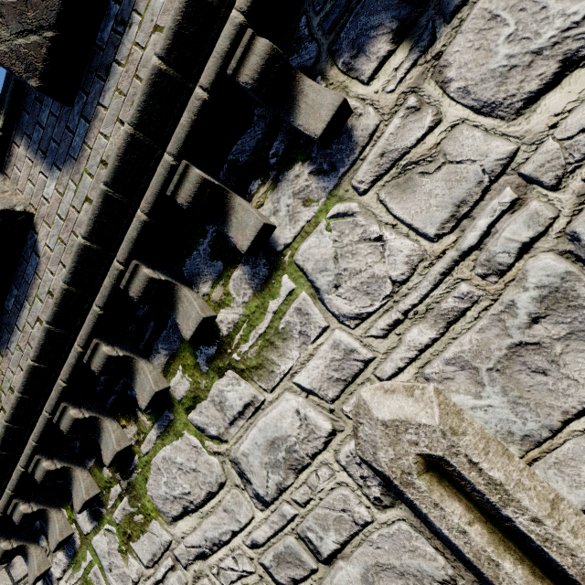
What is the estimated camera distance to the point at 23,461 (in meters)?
3.61

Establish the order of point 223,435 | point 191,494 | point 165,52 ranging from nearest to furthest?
point 165,52
point 223,435
point 191,494

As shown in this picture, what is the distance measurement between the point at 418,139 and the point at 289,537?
132 inches

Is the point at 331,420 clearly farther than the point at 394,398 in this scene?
Yes

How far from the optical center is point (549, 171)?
168 cm

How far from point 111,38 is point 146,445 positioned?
3.89 m

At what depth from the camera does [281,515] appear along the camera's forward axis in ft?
8.52

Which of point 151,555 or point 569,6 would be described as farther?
point 151,555

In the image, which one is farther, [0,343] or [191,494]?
[0,343]

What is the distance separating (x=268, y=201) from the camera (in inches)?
96.0

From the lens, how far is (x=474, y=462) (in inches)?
72.1

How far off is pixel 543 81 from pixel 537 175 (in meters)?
0.52

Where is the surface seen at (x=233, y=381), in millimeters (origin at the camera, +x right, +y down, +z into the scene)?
(-547, 827, 2713)

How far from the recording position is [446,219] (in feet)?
6.28

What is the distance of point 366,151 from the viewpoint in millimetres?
2088

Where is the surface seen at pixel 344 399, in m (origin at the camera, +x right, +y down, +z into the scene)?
(0.40, 0.84, 2.29)

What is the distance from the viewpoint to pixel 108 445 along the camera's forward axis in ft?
10.9

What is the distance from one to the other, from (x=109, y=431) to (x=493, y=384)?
382cm

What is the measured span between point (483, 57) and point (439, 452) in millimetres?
2488

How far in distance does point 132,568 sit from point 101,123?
4876 mm

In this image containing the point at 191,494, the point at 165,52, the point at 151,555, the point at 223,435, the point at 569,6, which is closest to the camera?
the point at 569,6

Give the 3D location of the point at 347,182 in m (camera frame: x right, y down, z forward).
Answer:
(0.41, -0.81, 2.16)

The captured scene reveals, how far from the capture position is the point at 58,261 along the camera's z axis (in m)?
2.91
